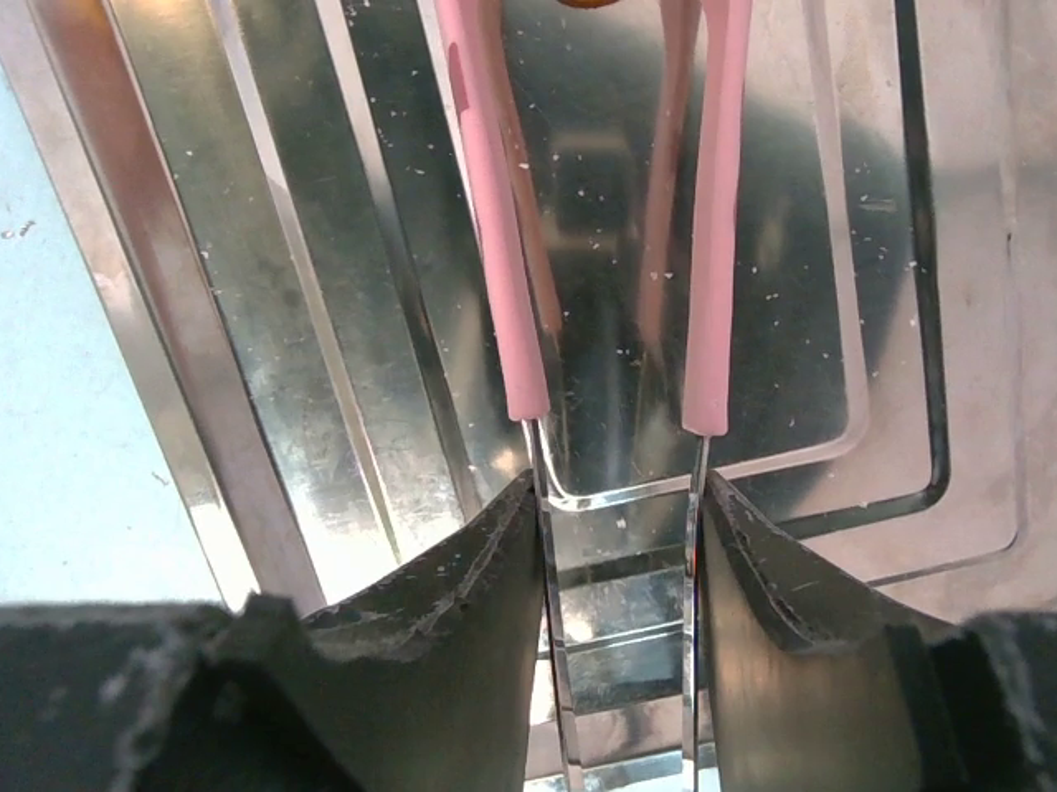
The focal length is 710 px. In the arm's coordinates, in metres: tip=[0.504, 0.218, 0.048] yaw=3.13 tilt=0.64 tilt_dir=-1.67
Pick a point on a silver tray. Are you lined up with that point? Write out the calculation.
Silver tray: pixel (990, 330)
Going straight down, the gripper lands at: (609, 427)
Gap right in the image ≈ 0.102 m
Gap up in the image ≈ 0.023 m
Image right, in the arm's axes = (cos(yaw), sin(yaw)) = (cos(3.13), sin(3.13)) = (-1.000, 0.012)
Image up, in the arm's axes = (-sin(yaw), cos(yaw)) = (-0.012, -1.000)
Move = gap right · image right + gap up · image up = 0.102 · (-1.000, 0.012) + 0.023 · (-0.012, -1.000) = (-0.102, -0.022) m
Target = tip + move = (0.504, 0.218) + (-0.102, -0.022) = (0.402, 0.196) m
Length of the move = √((-0.102)² + (-0.022)²) = 0.104 m
Lined up (within 0.02 m)? 0.104 ≥ 0.02, so no
